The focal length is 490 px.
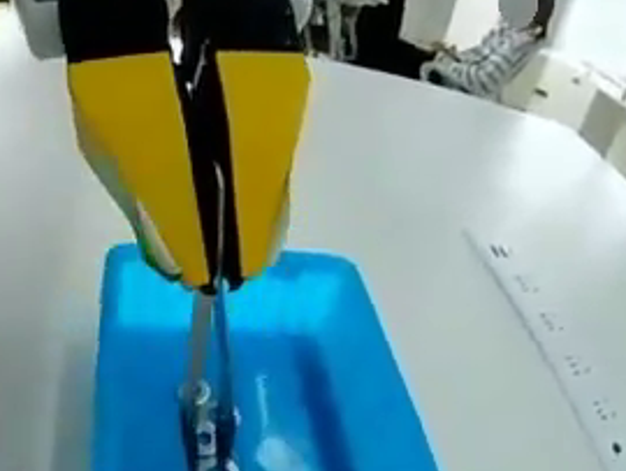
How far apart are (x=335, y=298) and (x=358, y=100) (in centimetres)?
44.3

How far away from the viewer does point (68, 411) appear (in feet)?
0.61

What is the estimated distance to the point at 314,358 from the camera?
0.824ft

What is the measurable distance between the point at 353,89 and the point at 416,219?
0.32 m

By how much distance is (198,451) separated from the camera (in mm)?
190

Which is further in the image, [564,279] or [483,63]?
[483,63]

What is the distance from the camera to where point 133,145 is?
0.274ft

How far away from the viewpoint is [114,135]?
3.24 inches

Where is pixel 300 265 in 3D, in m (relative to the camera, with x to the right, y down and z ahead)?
(-0.006, 0.015, 0.242)

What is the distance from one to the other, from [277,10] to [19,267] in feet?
0.74

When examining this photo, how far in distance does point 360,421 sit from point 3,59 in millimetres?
587

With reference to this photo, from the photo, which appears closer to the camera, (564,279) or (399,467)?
(399,467)

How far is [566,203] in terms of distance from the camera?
579 mm

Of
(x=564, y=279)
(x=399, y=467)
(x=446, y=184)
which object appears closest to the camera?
(x=399, y=467)

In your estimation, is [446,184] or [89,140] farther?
[446,184]

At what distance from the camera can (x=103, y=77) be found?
8.3 cm

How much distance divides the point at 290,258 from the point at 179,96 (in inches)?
6.17

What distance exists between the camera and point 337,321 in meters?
0.25

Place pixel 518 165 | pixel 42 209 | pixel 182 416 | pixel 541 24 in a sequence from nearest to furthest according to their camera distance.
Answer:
pixel 182 416, pixel 42 209, pixel 518 165, pixel 541 24

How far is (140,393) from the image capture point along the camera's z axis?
0.677 feet

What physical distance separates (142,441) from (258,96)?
160 mm

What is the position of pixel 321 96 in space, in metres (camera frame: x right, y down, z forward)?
(0.014, -0.177, 0.606)

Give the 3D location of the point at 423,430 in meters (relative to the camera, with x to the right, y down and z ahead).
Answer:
(0.044, 0.072, 0.172)
